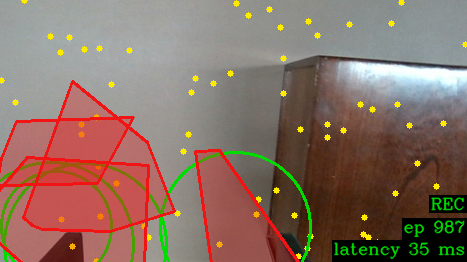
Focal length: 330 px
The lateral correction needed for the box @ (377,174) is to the right.
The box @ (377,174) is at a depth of 42 centimetres.
